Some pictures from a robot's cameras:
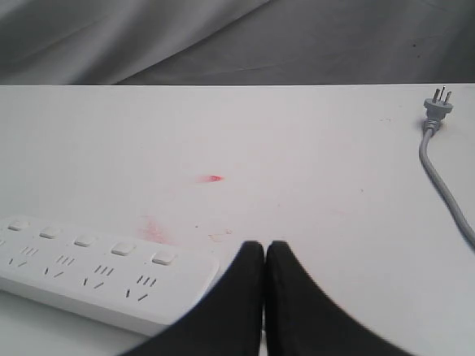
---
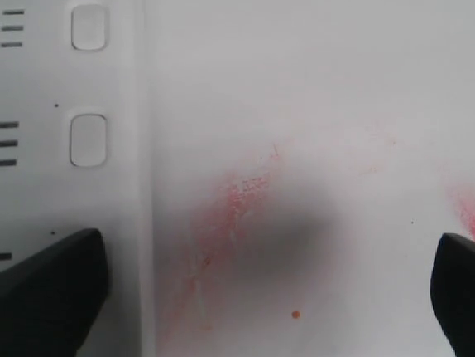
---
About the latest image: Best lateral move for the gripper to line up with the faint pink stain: right.
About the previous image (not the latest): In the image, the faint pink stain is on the left.
